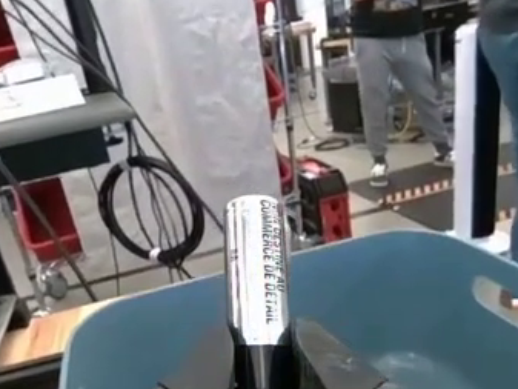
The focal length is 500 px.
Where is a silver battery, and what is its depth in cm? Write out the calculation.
Position in the image: (259, 319)
Edges: (227, 271), (287, 270)
Apparent span = sqrt((287 - 227)^2 + (271 - 270)^2) = 60 px
Physical span ≈ 1.3 cm
Depth = focal length * physical span / apparent span = 500 * 1.3 / 60 = 10.8 cm
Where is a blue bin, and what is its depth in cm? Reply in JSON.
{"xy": [508, 382], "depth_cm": 23.1}
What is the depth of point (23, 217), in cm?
188.4
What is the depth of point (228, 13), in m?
1.747
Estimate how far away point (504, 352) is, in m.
0.231
